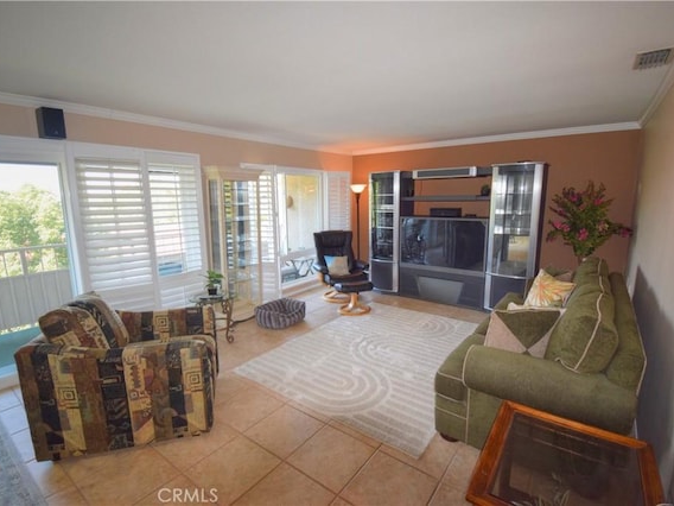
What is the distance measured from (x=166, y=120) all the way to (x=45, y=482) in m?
3.20

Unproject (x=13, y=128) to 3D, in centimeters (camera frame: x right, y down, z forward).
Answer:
(-259, -99, 270)

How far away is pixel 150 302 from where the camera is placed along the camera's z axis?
3.62 metres

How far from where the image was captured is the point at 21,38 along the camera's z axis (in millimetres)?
1768

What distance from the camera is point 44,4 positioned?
1.45m

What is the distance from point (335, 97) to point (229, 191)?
77.1 inches

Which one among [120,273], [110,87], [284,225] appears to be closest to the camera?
[110,87]

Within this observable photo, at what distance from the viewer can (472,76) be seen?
2.31 m

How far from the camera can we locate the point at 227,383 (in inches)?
112

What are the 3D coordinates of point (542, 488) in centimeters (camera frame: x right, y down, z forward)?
(77, 88, 123)

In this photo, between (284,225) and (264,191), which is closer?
(264,191)

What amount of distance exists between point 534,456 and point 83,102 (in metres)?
4.02

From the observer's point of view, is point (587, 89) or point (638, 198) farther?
point (638, 198)

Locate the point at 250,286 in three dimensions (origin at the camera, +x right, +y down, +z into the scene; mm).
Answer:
(-1160, 456, 4511)

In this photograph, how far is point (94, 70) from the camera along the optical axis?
2.21 meters

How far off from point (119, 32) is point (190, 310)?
1.89 m

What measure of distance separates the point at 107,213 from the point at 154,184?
0.55 m

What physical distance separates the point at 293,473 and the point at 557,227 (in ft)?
13.0

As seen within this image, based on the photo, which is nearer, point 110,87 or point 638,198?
point 110,87

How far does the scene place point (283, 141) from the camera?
4870mm

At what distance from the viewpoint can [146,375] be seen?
2014 mm

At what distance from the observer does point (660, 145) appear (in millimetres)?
2604

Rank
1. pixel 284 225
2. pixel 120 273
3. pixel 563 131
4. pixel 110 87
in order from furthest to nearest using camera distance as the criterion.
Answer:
1. pixel 284 225
2. pixel 563 131
3. pixel 120 273
4. pixel 110 87
